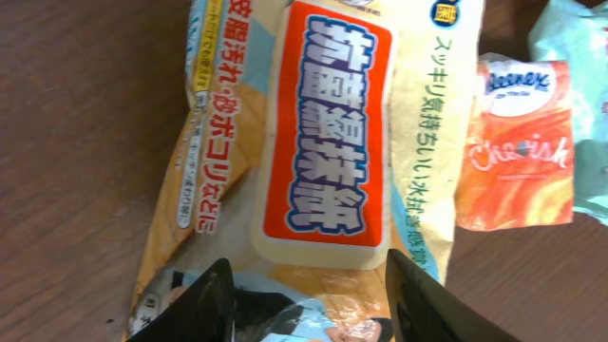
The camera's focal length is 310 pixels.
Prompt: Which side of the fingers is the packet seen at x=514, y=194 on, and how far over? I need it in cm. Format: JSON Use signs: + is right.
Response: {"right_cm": 9.2}

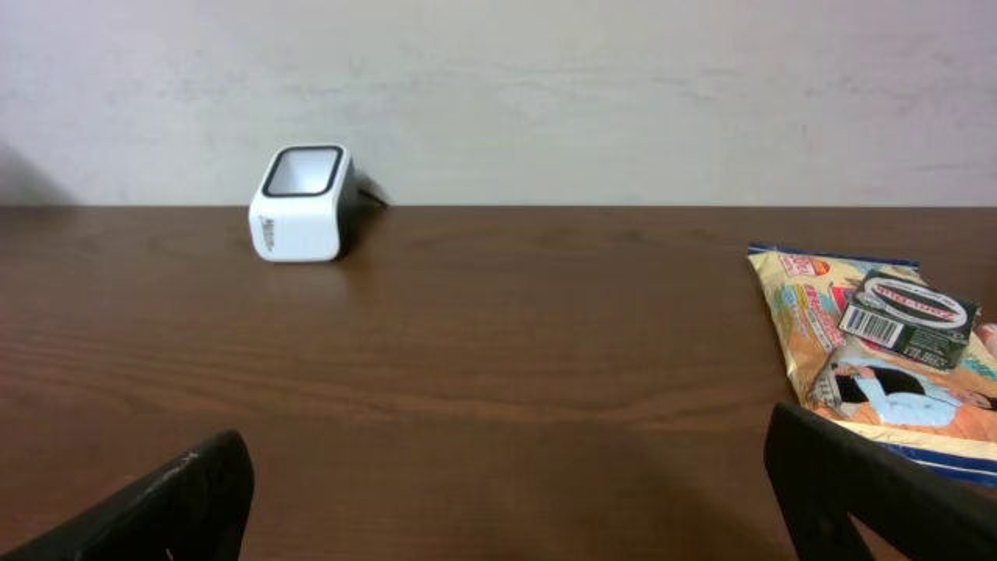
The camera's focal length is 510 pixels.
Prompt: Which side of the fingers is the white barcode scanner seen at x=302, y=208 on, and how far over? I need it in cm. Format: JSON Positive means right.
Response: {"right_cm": -18.6}

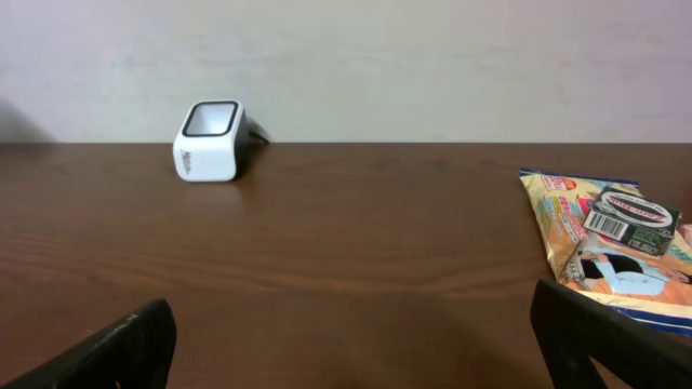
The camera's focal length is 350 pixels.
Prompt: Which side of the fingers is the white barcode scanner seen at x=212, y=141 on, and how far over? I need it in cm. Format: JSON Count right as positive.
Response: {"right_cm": -18.4}

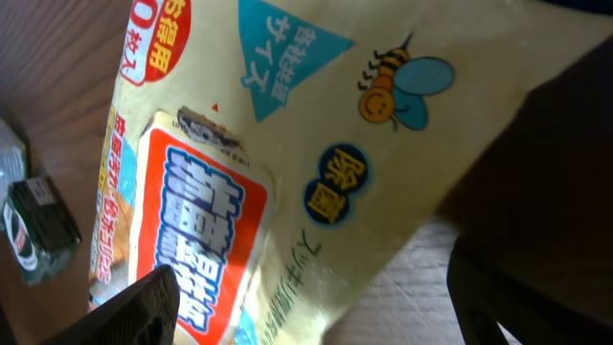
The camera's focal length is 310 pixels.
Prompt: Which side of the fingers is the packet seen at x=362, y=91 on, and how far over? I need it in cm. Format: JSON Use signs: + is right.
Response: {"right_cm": 1.8}

